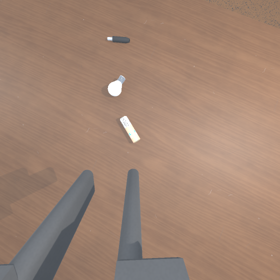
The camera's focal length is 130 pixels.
**Distance, the plug located at (119, 39) to the battery located at (129, 129), in cm?**
18.1 centimetres

**What is the Euclidean distance between the bulb located at (116, 86) and the point at (113, 181), in cm?**
16.9 centimetres

**Depth estimate for the bulb located at (116, 86), please. [cm]**
23.5 centimetres

**Distance from the point at (236, 6) to the point at (163, 236), in cm?**
198.9 centimetres

**distance camera the plug located at (119, 39)
[cm]**
26.1 centimetres

**Can you tell how far the battery located at (129, 129) is from the camera, in cm?**
23.6 centimetres

**Between the point at (235, 219) and the point at (236, 6), how much farther out is the latter, in cm?**
104.7 centimetres

